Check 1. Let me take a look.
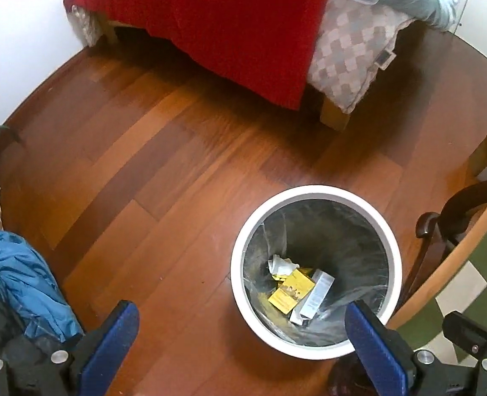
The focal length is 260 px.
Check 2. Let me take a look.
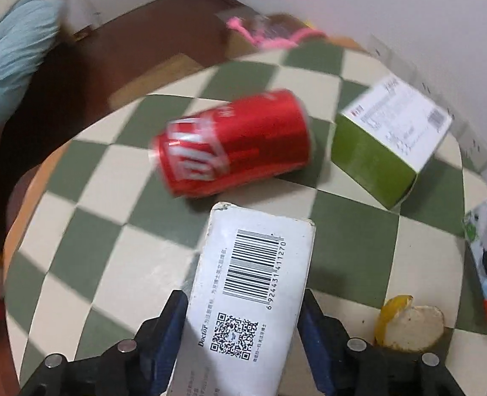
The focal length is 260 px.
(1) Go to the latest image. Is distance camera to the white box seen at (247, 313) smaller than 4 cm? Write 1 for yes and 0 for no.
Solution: 0
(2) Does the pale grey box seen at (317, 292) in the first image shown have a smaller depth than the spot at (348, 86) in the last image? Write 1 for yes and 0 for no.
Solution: 0
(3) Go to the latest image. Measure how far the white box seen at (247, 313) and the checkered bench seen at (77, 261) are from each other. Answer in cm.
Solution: 21.7
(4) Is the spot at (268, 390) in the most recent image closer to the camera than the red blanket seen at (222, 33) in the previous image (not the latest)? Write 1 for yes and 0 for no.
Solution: 1
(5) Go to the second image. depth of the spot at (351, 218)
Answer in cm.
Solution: 21.7
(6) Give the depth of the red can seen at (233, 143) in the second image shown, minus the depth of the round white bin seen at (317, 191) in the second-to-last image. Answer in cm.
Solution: -18.3
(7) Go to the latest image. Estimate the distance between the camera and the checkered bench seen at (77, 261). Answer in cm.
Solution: 22.5
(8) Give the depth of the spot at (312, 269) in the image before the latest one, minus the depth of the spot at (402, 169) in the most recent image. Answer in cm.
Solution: 38.5
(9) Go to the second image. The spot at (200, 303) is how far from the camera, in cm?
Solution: 10.0
